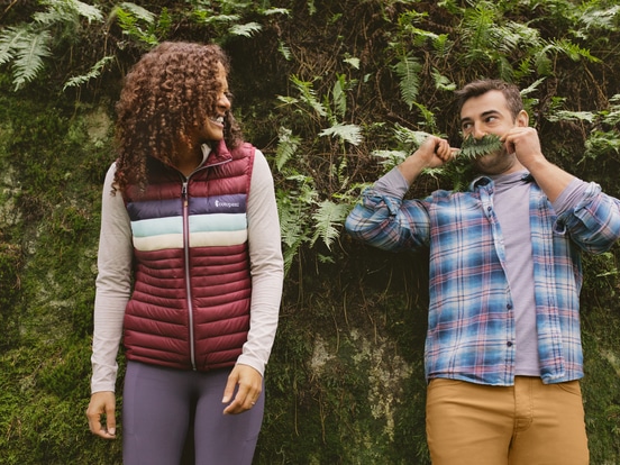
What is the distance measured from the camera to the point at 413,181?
11.9 ft

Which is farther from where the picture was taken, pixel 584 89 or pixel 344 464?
pixel 584 89

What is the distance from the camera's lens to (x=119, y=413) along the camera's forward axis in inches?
129

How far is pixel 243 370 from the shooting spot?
2263 millimetres

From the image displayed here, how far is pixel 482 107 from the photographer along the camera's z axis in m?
3.39

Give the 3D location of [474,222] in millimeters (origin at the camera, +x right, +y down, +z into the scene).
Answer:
(1083, -63, 3115)

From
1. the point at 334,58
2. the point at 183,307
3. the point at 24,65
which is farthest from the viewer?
the point at 334,58

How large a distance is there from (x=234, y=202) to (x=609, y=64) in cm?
375

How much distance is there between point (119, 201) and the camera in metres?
2.54

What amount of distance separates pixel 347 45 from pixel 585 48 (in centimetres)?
213

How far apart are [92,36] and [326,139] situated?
207cm

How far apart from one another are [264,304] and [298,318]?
1162mm

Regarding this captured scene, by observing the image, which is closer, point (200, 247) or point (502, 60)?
point (200, 247)

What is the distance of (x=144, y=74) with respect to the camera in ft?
8.16

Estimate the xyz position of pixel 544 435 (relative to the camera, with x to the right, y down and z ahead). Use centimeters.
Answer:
(135, 117, 274)

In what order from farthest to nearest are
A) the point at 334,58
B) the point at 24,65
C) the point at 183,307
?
the point at 334,58, the point at 24,65, the point at 183,307

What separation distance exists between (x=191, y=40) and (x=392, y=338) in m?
2.86

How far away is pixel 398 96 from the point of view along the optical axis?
4.00 meters

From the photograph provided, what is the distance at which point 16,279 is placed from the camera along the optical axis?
3313 mm

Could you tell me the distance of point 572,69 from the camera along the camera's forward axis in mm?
4172

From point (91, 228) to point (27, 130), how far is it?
0.92 m

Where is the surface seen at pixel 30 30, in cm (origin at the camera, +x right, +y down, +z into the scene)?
(-222, -160, 357)

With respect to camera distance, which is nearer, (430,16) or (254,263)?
(254,263)
